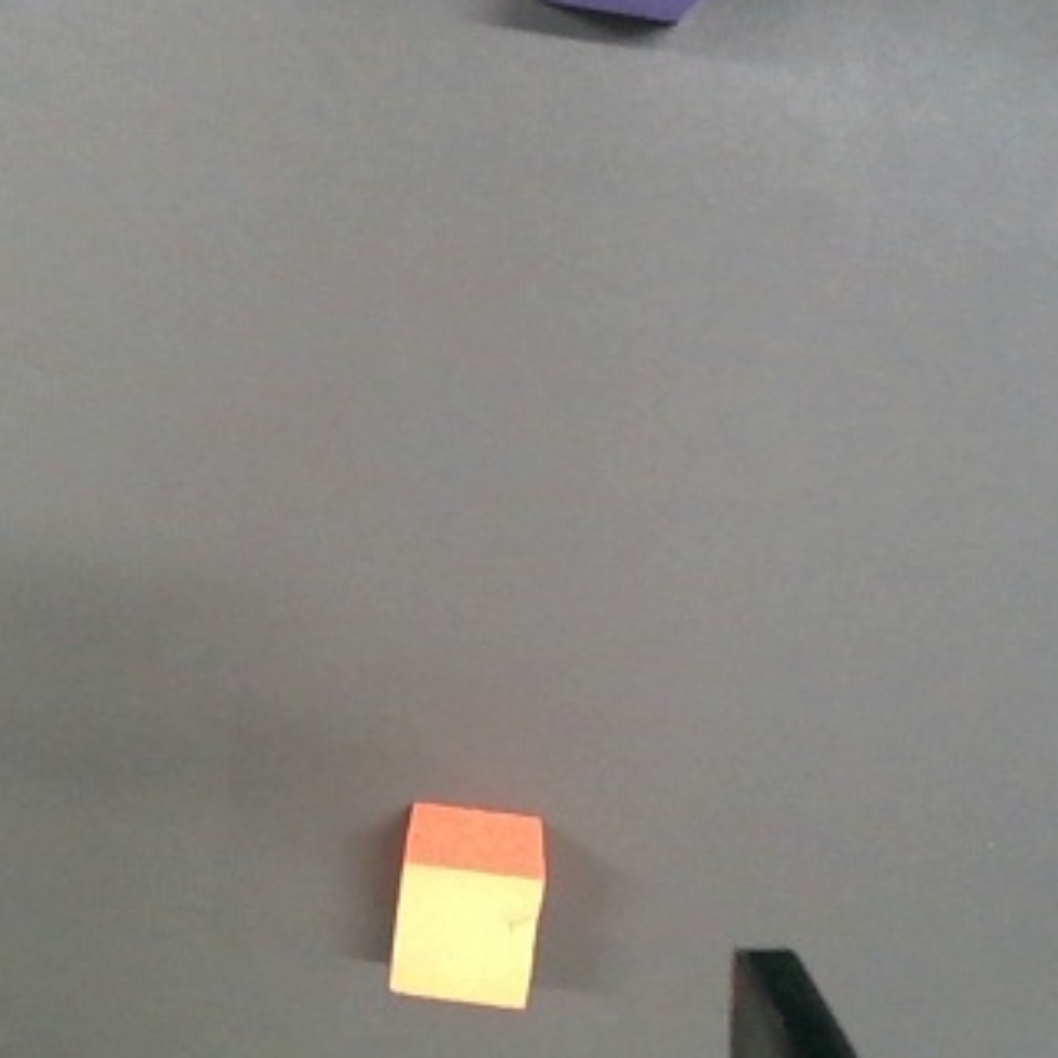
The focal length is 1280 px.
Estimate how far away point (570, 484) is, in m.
0.556
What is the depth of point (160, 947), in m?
0.618
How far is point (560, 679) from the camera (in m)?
0.576
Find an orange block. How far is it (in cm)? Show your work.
Location: (477, 861)
Edge pixels: (457, 998), (483, 811)
Apparent span = √((483 − 457)² + (998 − 811)²) = 189 px
Actual span ≈ 8.1 cm
Distance = focal length × actual span / apparent span = 1280 × 8.1 / 189 = 54.9 cm
